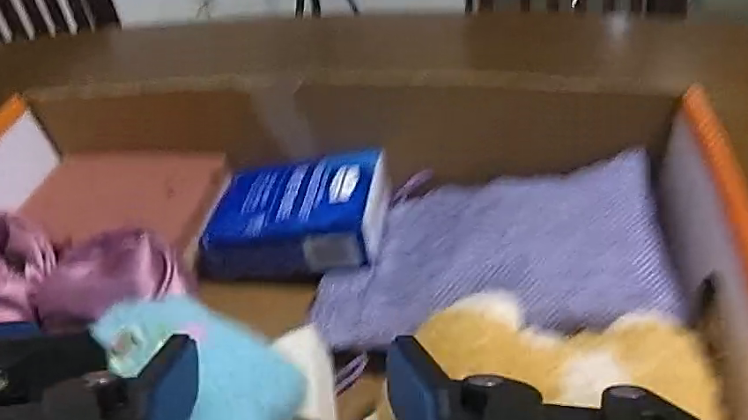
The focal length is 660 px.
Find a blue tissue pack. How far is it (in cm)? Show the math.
Location: (304, 218)
Endpoints: (201, 237), (388, 204)
Size in pixels = sqrt((388 - 201)^2 + (237 - 204)^2) = 190 px
Real size ≈ 8.0 cm
Depth = focal length * real size / size in pixels = 660 * 8.0 / 190 = 27.8 cm
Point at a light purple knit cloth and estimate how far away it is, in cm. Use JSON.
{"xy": [573, 246], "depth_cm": 21.6}
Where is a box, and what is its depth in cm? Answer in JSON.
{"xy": [461, 127], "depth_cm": 27.3}
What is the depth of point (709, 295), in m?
0.187
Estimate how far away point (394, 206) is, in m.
0.282
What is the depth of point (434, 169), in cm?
28.6
